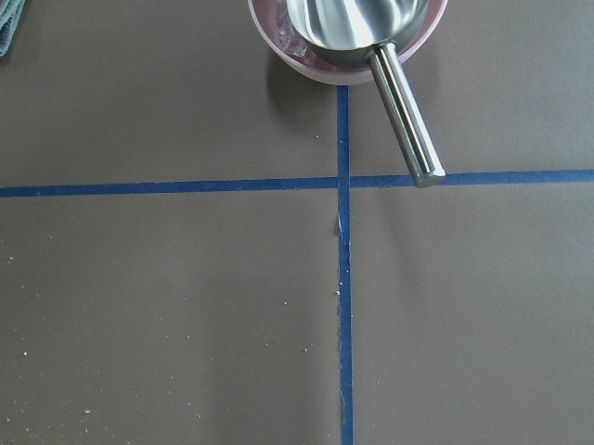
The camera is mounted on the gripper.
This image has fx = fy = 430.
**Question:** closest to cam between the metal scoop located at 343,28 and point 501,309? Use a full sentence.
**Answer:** In the comparison between the metal scoop located at 343,28 and point 501,309, the closer to the camera is the metal scoop located at 343,28.

